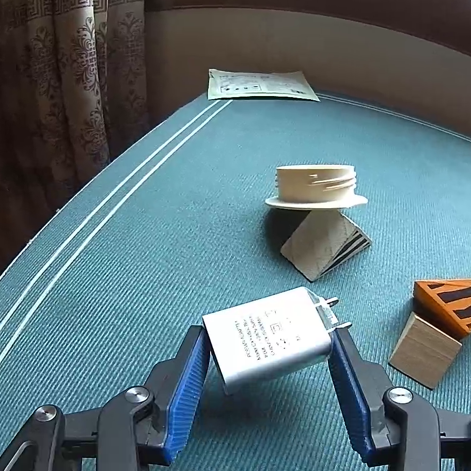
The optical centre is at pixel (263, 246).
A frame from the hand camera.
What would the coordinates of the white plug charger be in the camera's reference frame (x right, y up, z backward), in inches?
(0.1, -1.3, -4.3)
